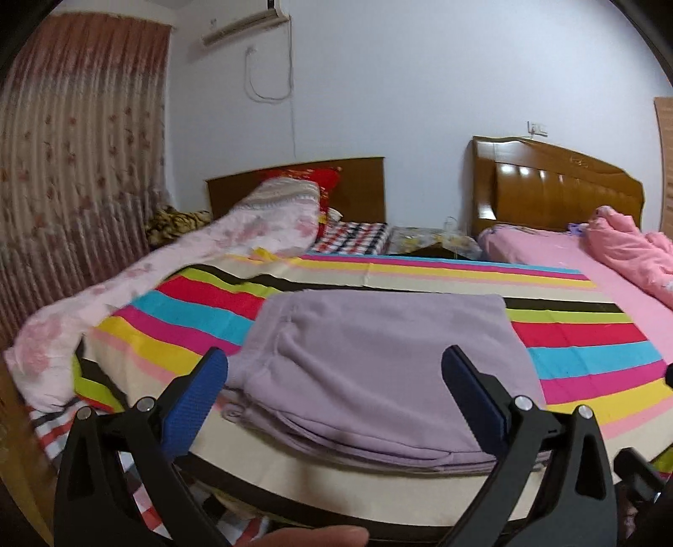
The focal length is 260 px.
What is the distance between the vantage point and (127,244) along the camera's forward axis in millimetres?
1533

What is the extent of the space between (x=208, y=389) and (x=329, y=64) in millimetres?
1965

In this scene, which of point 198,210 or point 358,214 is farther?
point 198,210

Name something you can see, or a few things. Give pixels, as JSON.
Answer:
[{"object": "bed", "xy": [589, 354]}]

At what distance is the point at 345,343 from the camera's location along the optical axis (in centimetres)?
25.4

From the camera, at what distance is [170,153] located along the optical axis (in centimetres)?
188.9

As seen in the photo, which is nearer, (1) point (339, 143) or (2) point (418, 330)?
(2) point (418, 330)

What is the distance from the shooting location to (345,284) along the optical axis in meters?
0.506

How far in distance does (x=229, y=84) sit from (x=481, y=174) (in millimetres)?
1978

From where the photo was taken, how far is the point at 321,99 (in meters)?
1.480

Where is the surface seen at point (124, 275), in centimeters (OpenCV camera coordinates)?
(-91.3, -0.5, 85.4)

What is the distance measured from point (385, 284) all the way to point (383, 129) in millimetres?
1388

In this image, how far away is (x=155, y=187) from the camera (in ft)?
5.844

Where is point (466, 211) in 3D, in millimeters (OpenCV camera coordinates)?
(870, -435, 1539)

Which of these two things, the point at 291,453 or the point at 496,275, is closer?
the point at 291,453

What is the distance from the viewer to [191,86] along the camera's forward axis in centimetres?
158.4

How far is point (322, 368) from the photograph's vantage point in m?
0.224

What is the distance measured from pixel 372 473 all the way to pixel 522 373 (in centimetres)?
17.4
